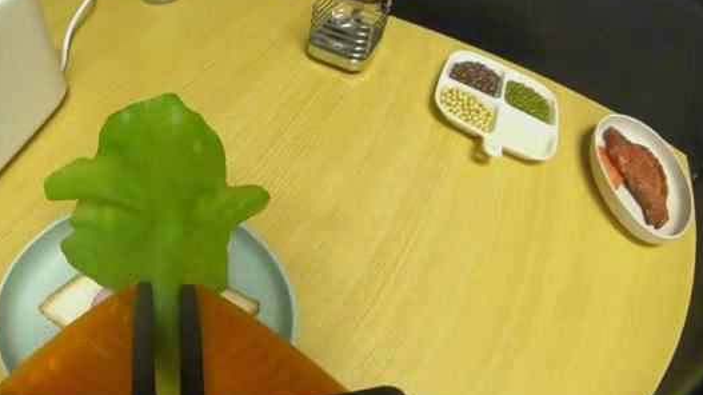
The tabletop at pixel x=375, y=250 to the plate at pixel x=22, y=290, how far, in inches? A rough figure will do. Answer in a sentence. distance from the tabletop at pixel x=375, y=250 to the plate at pixel x=22, y=290 is roughly 10 inches
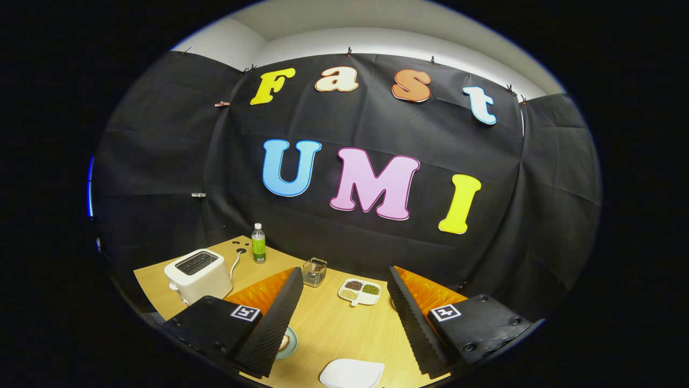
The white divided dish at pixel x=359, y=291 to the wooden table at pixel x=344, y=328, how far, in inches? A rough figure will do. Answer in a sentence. distance from the white divided dish at pixel x=359, y=291 to the wooden table at pixel x=344, y=328 is roughly 8 inches
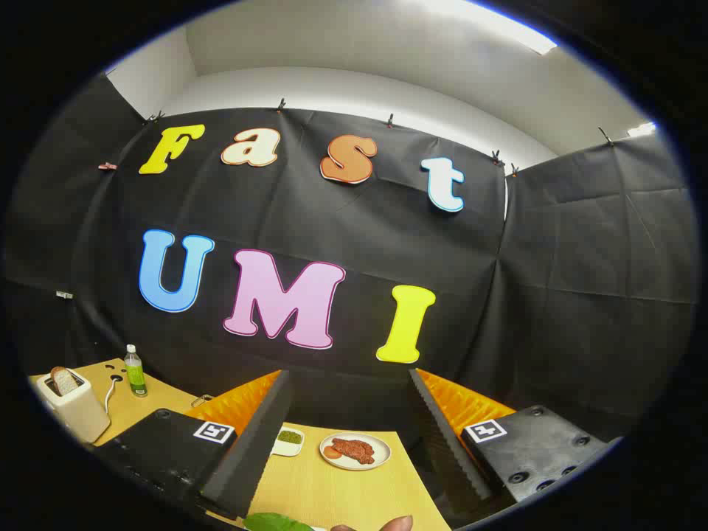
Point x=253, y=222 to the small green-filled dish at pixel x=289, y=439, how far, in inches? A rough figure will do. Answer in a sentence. distance from point x=253, y=222 to the small green-filled dish at pixel x=289, y=439 is roughly 30 inches
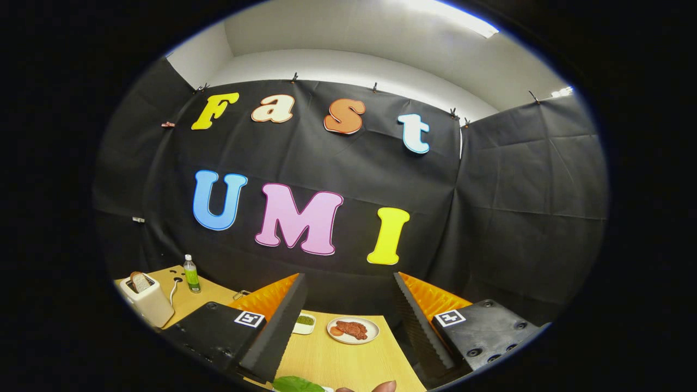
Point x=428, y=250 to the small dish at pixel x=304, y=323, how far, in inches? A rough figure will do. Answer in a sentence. distance from point x=428, y=250 to the small dish at pixel x=304, y=323 is roughly 27 inches
